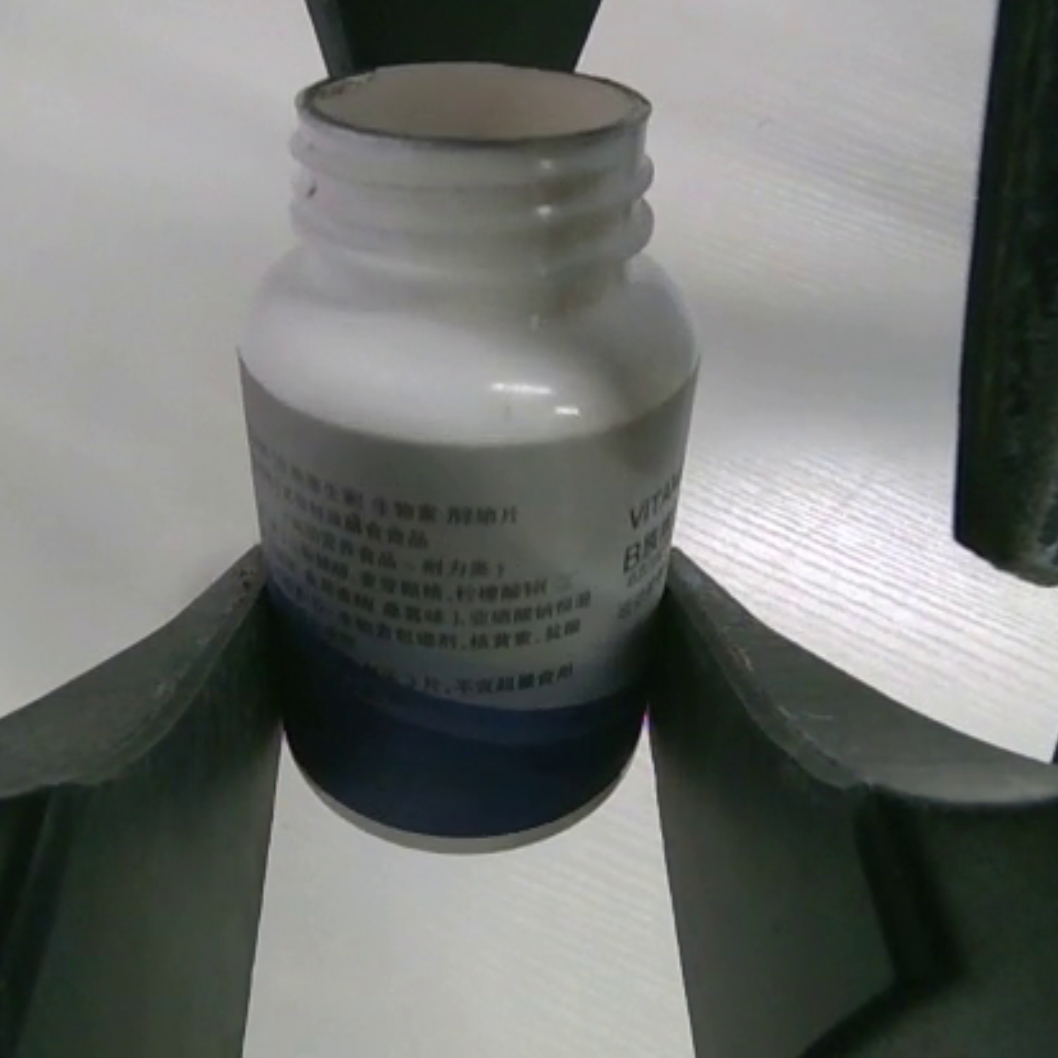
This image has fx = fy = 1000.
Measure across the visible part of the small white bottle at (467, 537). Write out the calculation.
Actual size: about 9.6 cm
Edges: (467, 65), (467, 852)
Size in pixels = 852 - 65 = 787 px
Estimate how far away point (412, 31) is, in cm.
12.7
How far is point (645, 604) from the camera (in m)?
0.121
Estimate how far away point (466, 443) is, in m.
0.095
